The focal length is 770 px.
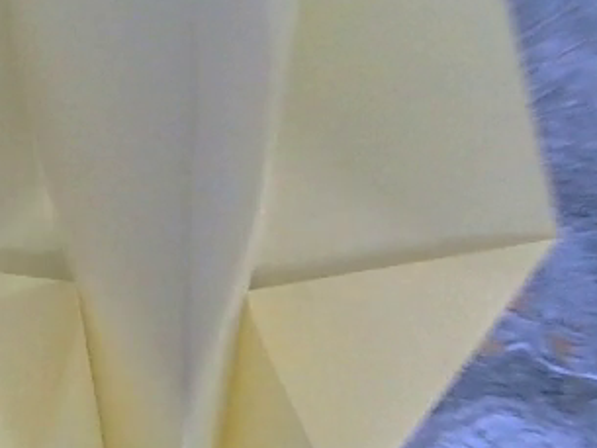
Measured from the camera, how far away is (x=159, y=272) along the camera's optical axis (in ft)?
0.335

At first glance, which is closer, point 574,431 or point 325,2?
point 325,2

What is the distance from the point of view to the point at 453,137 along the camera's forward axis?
11.7 cm

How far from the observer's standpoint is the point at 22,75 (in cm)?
10.8

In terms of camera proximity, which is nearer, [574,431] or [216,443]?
[216,443]

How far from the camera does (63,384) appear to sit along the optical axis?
0.374 feet

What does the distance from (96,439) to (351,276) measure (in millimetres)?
46

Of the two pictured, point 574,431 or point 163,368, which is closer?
point 163,368

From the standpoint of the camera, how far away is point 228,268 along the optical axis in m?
0.106

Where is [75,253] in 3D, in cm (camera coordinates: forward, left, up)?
(11.0, 3.3, -0.4)

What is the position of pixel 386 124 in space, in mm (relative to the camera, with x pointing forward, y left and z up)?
(114, -13, 15)

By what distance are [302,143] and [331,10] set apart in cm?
1.9

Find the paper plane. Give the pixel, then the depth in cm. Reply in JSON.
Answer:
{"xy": [155, 161], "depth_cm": 9.9}

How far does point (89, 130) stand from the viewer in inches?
4.01

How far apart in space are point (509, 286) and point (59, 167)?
0.230 feet

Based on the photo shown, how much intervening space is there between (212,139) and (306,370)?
1.46 inches

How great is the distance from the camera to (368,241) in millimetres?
115

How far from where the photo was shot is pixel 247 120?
0.104 metres
